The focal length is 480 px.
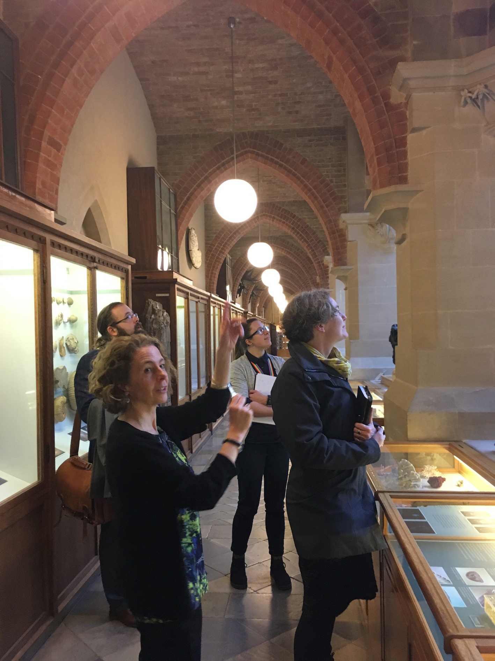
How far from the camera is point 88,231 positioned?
673cm

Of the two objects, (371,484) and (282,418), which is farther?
(371,484)

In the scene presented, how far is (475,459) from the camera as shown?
2371 millimetres

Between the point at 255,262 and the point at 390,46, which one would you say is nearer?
the point at 390,46

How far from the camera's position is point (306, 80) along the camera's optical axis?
8.03m

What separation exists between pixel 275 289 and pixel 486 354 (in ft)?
40.3

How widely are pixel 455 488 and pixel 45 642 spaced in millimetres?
2127

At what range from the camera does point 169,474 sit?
1.26 meters

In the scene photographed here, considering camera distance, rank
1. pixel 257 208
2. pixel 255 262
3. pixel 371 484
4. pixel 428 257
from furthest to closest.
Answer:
pixel 257 208
pixel 255 262
pixel 428 257
pixel 371 484

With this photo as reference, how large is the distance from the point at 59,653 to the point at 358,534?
5.54 ft

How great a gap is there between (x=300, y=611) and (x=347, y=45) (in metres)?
4.51

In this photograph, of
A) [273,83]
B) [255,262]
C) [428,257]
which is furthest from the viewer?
[255,262]

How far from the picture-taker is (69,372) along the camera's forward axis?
3238 mm

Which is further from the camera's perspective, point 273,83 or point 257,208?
point 257,208

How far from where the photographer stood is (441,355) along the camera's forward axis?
3422 millimetres

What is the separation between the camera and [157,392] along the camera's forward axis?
4.66ft

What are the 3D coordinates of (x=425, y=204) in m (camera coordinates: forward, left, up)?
(3.46, -1.28, 0.91)

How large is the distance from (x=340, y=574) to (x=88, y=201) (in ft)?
18.5

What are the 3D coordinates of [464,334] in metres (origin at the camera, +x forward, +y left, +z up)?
(3.39, -1.54, -0.03)

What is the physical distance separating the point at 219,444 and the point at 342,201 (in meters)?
5.92

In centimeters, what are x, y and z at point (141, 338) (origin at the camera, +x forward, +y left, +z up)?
(150, 33, -2)

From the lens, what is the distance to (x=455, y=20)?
3.42 m

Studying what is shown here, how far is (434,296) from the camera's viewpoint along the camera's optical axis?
3416 millimetres
